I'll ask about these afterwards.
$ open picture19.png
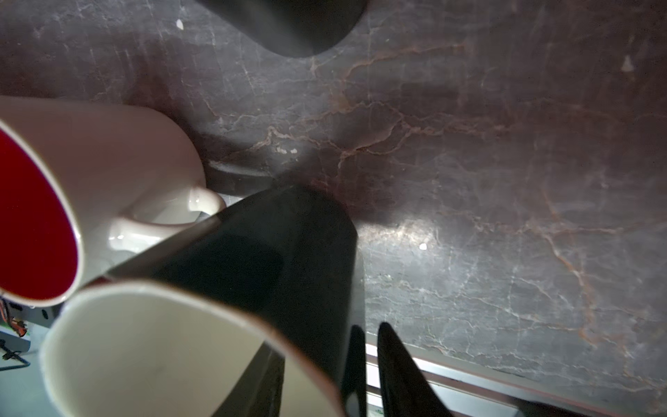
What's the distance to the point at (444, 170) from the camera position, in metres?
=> 0.137
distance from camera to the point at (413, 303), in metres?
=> 0.165
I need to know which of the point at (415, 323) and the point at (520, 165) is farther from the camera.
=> point at (415, 323)
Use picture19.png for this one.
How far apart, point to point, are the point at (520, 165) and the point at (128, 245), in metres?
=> 0.201
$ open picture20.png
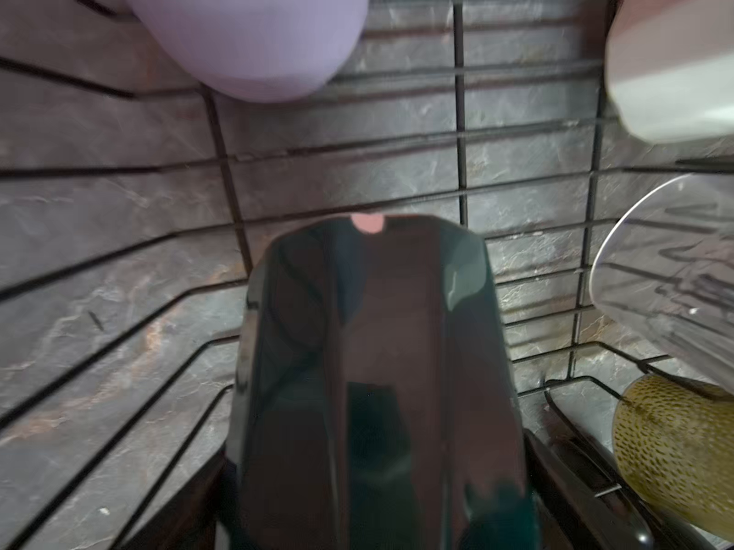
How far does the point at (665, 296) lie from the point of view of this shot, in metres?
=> 0.138
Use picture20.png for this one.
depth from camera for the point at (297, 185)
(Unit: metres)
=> 0.161
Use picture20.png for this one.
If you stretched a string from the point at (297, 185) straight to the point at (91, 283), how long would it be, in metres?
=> 0.110
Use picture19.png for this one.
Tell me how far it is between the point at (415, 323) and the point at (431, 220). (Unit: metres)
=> 0.076
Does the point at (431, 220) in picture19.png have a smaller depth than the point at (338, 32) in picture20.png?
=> no
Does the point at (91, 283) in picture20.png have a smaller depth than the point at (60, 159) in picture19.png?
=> no
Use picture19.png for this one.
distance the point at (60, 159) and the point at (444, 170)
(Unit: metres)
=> 0.174
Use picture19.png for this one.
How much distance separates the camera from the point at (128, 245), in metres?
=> 0.104
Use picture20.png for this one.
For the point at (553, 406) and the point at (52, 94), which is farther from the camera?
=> point at (553, 406)
